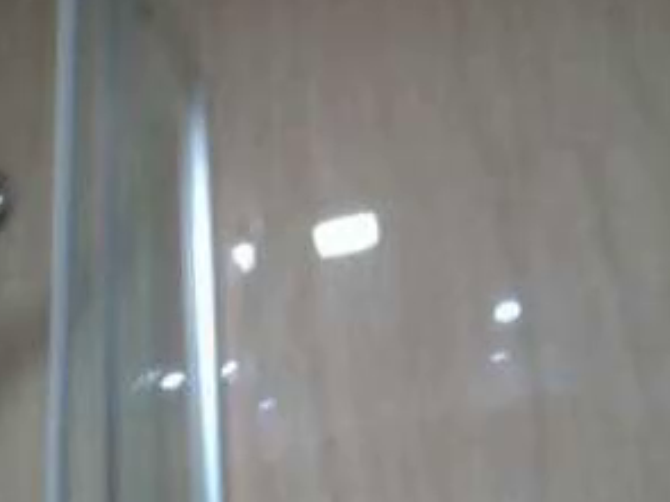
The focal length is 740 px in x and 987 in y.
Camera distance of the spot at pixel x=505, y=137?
about 133 cm

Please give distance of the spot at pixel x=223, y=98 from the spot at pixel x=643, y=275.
about 80 cm

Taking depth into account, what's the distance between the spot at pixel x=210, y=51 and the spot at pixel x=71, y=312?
about 73 cm

